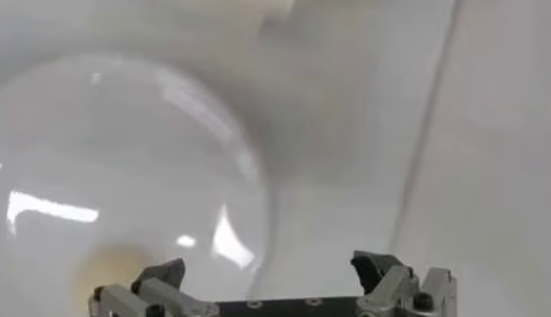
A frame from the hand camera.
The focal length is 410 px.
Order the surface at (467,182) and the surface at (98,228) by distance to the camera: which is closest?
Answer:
the surface at (98,228)
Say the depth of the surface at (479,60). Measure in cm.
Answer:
47.7 cm
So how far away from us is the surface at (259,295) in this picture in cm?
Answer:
42.7 cm
